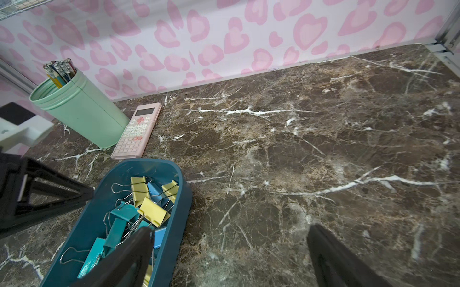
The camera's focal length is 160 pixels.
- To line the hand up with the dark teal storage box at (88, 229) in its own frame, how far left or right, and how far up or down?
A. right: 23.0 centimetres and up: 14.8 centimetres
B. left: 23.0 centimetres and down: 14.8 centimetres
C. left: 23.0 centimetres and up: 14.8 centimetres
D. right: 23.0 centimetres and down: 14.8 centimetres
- B. left: 23.0 centimetres and down: 14.8 centimetres
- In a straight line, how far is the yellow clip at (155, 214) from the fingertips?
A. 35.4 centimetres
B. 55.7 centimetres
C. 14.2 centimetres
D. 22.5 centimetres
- D. 22.5 centimetres
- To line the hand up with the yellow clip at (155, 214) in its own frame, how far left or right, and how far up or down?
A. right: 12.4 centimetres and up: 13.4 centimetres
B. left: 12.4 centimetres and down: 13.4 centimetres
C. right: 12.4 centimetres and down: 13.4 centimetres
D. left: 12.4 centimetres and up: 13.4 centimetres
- B. left: 12.4 centimetres and down: 13.4 centimetres
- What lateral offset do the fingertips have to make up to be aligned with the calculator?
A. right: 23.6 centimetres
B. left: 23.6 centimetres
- B. left: 23.6 centimetres
